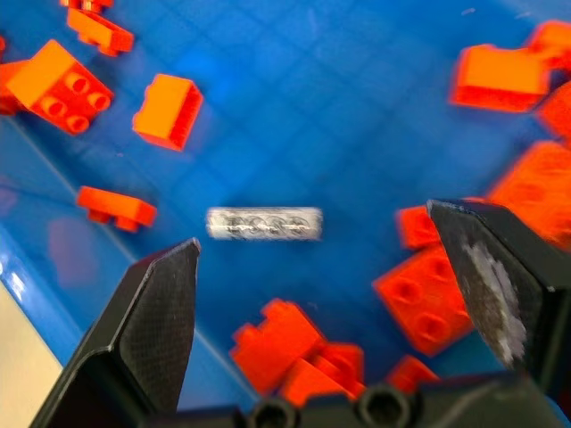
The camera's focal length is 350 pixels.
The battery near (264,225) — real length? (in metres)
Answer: about 0.048 metres
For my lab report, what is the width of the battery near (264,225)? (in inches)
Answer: about 0.5 inches
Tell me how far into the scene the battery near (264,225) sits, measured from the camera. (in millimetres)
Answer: about 143 millimetres
